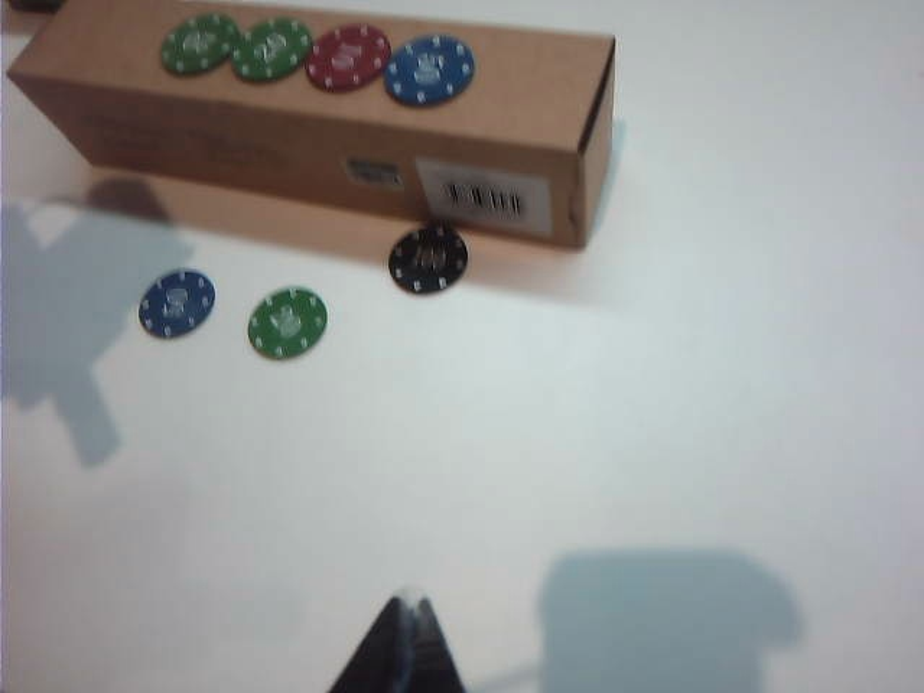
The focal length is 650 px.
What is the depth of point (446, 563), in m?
0.257
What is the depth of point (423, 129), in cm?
26.7
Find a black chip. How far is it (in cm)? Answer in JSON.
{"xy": [428, 259], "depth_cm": 31.8}
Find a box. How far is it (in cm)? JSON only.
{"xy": [508, 158], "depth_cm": 26.5}
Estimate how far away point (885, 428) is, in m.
0.253
